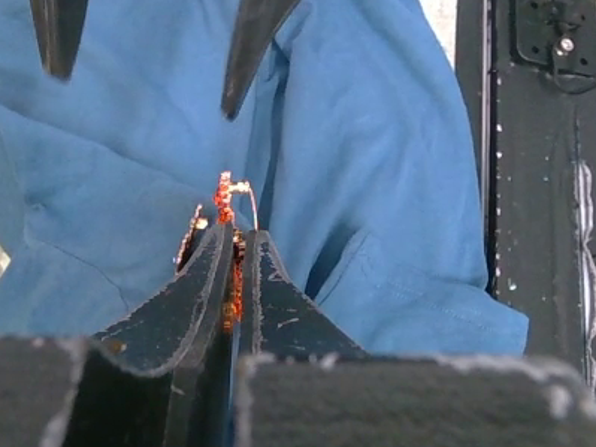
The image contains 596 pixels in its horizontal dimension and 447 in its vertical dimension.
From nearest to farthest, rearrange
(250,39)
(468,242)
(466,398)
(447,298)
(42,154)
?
(466,398) → (250,39) → (42,154) → (447,298) → (468,242)

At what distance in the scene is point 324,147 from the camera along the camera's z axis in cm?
36.8

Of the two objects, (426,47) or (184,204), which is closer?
(184,204)

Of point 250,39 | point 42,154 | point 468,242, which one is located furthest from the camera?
point 468,242

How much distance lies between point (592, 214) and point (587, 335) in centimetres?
8.3

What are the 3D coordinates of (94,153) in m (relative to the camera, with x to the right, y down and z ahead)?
(-0.122, -0.042, 0.343)

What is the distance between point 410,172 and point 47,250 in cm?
22.8

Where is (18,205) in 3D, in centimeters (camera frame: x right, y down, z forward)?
(-16.0, -1.0, 32.5)

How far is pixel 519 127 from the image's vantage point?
419mm

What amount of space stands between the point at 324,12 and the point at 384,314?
206mm

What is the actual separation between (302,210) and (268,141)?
51 millimetres

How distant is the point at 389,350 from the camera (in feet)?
1.14

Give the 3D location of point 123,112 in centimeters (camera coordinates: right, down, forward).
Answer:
(-10.8, -6.8, 35.1)

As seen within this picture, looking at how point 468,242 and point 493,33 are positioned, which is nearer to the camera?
point 468,242

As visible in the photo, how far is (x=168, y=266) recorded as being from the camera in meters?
0.34

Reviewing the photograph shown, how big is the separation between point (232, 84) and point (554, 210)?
30.9 centimetres

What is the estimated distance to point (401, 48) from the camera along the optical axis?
0.40 m

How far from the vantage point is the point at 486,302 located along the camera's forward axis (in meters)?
0.36

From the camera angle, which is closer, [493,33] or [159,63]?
[159,63]

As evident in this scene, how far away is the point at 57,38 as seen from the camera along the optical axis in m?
0.17

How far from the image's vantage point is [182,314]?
0.09m

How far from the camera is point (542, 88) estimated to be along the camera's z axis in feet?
1.42

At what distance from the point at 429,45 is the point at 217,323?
362 millimetres
